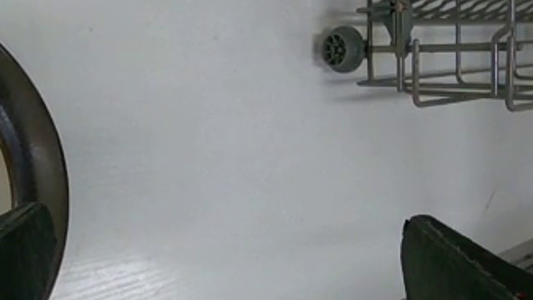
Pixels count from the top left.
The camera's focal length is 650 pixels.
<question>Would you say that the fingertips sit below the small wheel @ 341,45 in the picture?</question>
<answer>yes</answer>
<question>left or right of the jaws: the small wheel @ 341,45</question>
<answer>right</answer>
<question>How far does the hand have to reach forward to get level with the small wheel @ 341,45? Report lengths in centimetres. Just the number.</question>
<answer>29.3</answer>
